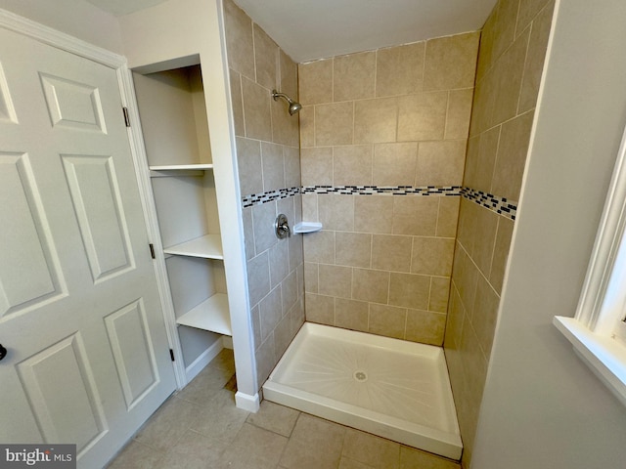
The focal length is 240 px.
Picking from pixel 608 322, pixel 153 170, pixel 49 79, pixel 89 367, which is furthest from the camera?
pixel 153 170

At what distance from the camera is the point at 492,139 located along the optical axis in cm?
110

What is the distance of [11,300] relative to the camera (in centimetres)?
86

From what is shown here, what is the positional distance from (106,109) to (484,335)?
201cm

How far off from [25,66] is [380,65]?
1.72 m

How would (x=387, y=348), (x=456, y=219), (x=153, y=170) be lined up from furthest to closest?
1. (x=387, y=348)
2. (x=456, y=219)
3. (x=153, y=170)

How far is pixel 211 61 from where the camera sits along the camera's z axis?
1.06 m

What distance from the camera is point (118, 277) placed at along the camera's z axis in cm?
122

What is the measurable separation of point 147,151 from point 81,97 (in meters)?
0.33

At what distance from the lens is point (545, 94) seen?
72 cm

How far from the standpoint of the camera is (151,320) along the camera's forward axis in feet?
4.61

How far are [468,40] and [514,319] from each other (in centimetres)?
156

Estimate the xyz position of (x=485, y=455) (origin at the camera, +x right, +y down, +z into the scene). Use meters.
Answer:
(0.73, 0.93, 1.00)

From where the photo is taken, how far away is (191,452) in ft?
4.20

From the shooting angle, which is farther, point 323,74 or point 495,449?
point 323,74

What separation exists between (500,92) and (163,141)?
5.79 ft

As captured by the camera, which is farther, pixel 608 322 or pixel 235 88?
pixel 235 88

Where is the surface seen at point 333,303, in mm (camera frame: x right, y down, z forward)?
(177, 609, 2098)

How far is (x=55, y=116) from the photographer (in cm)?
96

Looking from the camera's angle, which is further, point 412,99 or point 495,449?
point 412,99

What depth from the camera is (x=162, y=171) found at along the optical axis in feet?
4.65

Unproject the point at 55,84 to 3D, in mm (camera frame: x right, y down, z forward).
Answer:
(-1026, -598, 946)

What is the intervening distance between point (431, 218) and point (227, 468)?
189cm
